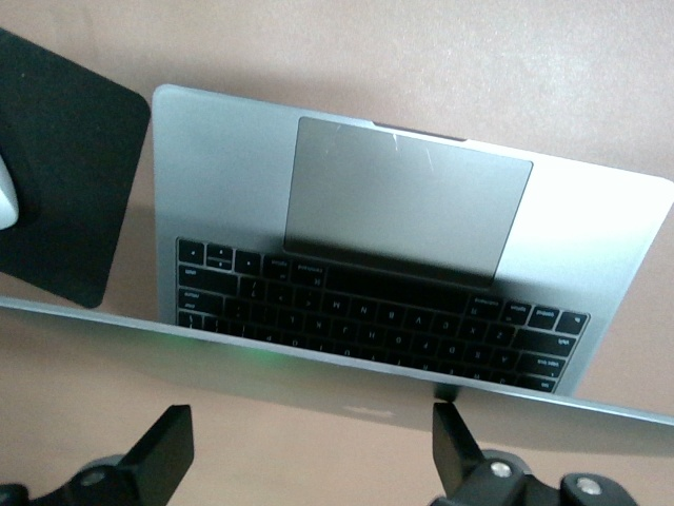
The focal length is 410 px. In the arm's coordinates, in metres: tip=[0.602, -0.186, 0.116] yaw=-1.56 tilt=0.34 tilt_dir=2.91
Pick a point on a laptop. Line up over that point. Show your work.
Laptop: pixel (323, 237)
Spot straight below the gripper: (317, 394)
Offset right in the picture ≈ -0.008 m
Offset up in the picture ≈ 0.031 m
Picture right, in the arm's axes = (cos(yaw), sin(yaw)) = (cos(-1.56), sin(-1.56)) = (0.011, -1.000)
Picture up, in the arm's axes = (-sin(yaw), cos(yaw)) = (1.000, 0.011)
Move = offset right × picture right + offset up × picture up = -0.008 × (0.011, -1.000) + 0.031 × (1.000, 0.011) = (0.031, 0.008) m
New position = tip + move = (0.602, -0.186) + (0.031, 0.008) = (0.633, -0.178) m
Length of the move = √(0.031² + 0.008²) = 0.032 m
Lined up already (within 0.02 m)? 0.032 ≥ 0.02, so no
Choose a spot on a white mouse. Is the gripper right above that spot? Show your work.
White mouse: pixel (7, 194)
Spot straight below the gripper: (317, 394)
Offset right in the picture ≈ -0.204 m
Offset up in the picture ≈ 0.061 m
Picture right, in the arm's axes = (cos(yaw), sin(yaw)) = (cos(-1.56), sin(-1.56)) = (0.011, -1.000)
Picture up, in the arm's axes = (-sin(yaw), cos(yaw)) = (1.000, 0.011)
Move = offset right × picture right + offset up × picture up = -0.204 × (0.011, -1.000) + 0.061 × (1.000, 0.011) = (0.059, 0.205) m
New position = tip + move = (0.602, -0.186) + (0.059, 0.205) = (0.661, 0.019) m
Length of the move = √(0.059² + 0.205²) = 0.213 m
Lined up (within 0.02 m)? 0.213 ≥ 0.02, so no
